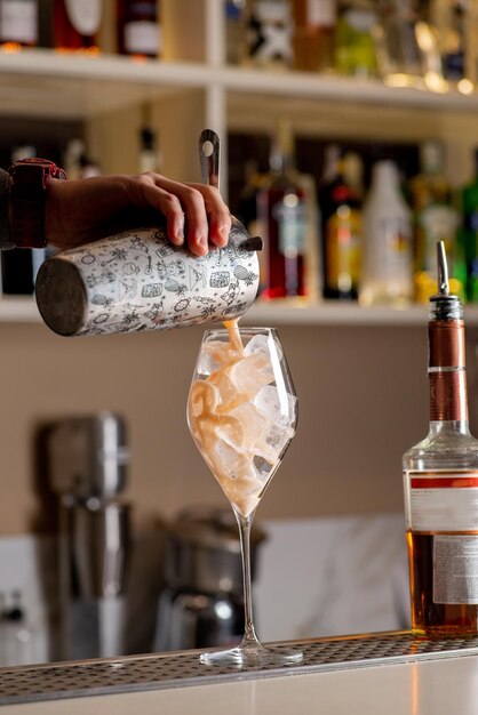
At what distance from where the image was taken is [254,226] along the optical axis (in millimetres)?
2127

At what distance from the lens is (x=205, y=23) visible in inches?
77.5

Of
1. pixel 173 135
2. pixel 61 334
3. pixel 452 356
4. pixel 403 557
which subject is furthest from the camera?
pixel 403 557

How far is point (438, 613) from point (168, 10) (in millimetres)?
1356

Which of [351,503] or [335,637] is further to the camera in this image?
[351,503]

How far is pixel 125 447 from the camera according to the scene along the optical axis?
6.69ft

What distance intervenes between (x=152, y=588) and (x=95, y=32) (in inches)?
36.2

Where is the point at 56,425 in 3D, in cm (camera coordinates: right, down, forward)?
(-30, 11, 208)

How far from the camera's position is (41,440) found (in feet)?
6.91

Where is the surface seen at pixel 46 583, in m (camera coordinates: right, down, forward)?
(-0.32, 0.37, 2.09)

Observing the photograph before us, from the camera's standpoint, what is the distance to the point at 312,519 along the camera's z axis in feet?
7.60

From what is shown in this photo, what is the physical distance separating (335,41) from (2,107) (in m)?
0.58

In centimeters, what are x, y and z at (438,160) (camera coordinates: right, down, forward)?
(36, -36, 231)

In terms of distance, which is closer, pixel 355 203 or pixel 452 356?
pixel 452 356

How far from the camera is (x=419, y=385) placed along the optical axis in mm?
2461

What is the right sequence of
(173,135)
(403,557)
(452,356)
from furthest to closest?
(403,557) > (173,135) > (452,356)

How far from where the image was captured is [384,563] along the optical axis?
2.35m

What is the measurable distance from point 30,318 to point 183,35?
0.53 m

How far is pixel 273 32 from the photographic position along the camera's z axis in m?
2.08

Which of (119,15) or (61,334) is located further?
(119,15)

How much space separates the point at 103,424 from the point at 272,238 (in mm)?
417

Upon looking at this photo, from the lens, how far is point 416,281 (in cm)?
225

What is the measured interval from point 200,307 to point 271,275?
1.22 meters
